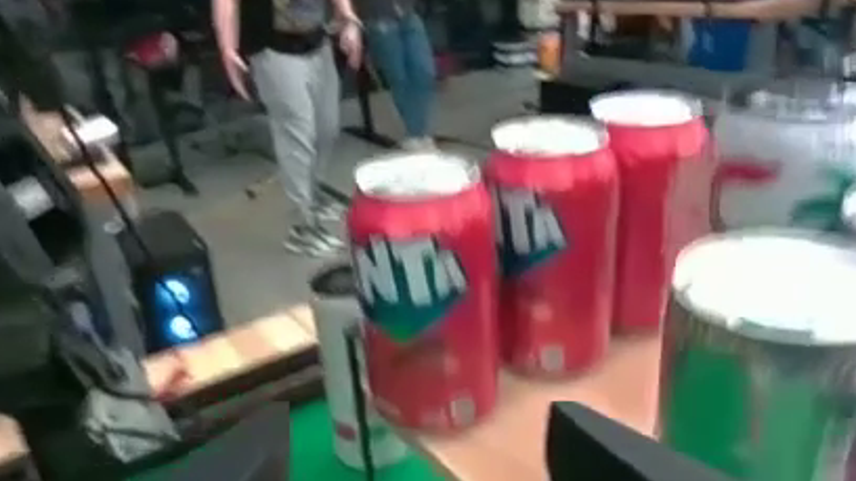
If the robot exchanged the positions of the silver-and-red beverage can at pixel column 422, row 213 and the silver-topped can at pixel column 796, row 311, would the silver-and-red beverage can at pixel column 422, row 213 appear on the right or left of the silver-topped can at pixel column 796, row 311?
right

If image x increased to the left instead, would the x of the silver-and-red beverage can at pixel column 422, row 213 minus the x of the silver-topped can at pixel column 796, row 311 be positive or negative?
positive

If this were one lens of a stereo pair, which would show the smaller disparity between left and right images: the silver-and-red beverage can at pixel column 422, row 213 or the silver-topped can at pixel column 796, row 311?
the silver-and-red beverage can

